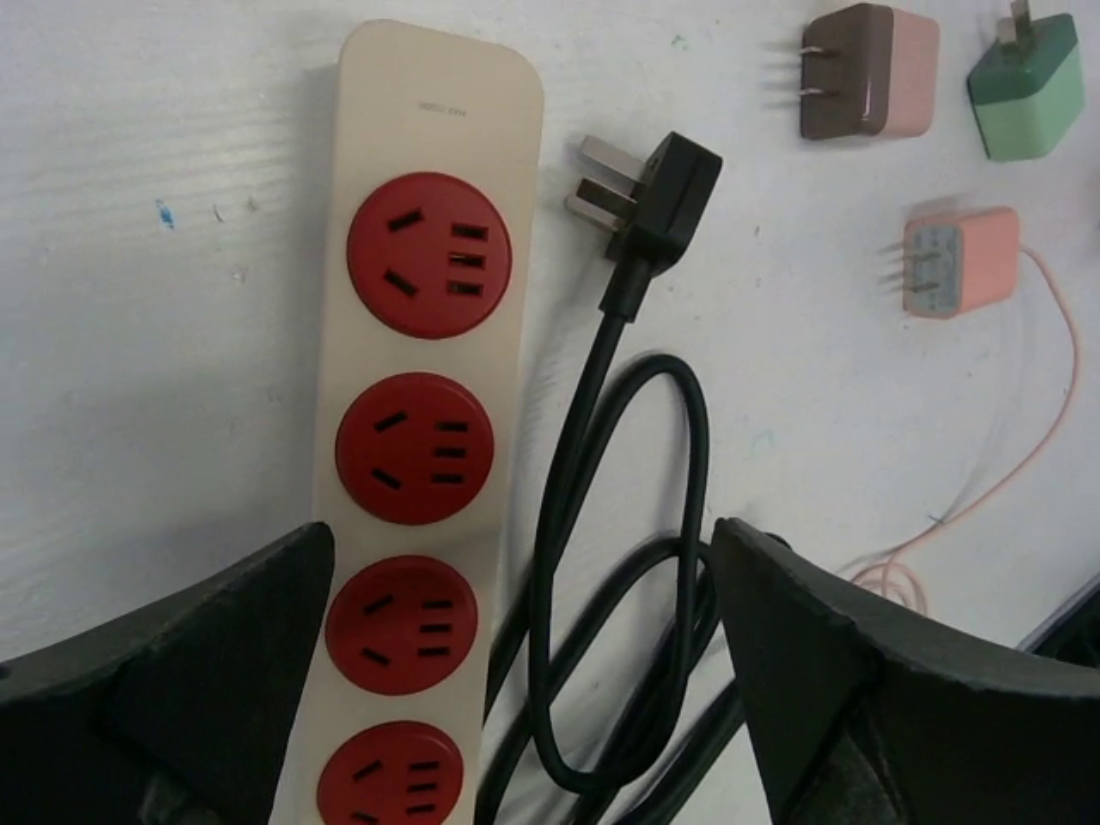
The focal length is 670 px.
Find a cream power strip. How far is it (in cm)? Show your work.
Pixel: (440, 110)
Edges: (318, 421), (513, 435)
Size in the image = sqrt((513 - 318)^2 + (435 - 421)^2) = 196 px
Actual size: about 4.6 cm
Depth = focal length * actual size / size in the image = 670 * 4.6 / 196 = 15.7 cm
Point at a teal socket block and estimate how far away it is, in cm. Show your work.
Pixel: (1025, 85)
Edges: (1017, 39), (1046, 154)
Size in the image = sqrt((1046 - 1017)^2 + (154 - 39)^2) = 119 px
Actual size: about 5.0 cm
Depth = focal length * actual size / size in the image = 670 * 5.0 / 119 = 28.2 cm
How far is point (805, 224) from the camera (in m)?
0.26
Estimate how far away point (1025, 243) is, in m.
0.34
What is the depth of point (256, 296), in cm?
16.3
